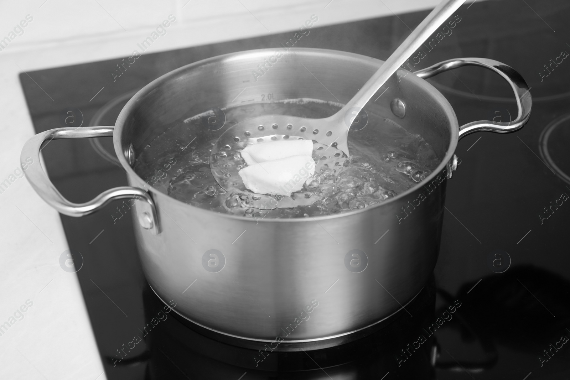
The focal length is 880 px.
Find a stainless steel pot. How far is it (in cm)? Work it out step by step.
Position in the image: (285, 250)
Endpoints: (49, 203), (528, 117)
Size in the image = √((528 - 49)² + (203 - 117)²) = 487 px
True size ≈ 27.8 cm
Depth = focal length · true size / size in the image = 880 · 27.8 / 487 = 50.2 cm
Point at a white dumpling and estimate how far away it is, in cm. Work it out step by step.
Position in the image: (279, 175)
Endpoints: (243, 181), (314, 168)
Size in the image = √((314 - 243)² + (181 - 168)²) = 72 px
True size ≈ 4.7 cm
Depth = focal length · true size / size in the image = 880 · 4.7 / 72 = 57.4 cm
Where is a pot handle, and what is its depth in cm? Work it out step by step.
Position in the image: (94, 203)
Endpoints: (24, 146), (158, 223)
Size in the image = √((158 - 24)² + (223 - 146)²) = 155 px
True size ≈ 8.5 cm
Depth = focal length · true size / size in the image = 880 · 8.5 / 155 = 48.3 cm
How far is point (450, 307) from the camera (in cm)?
55.1
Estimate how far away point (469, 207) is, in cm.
62.0
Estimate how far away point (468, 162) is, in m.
0.661
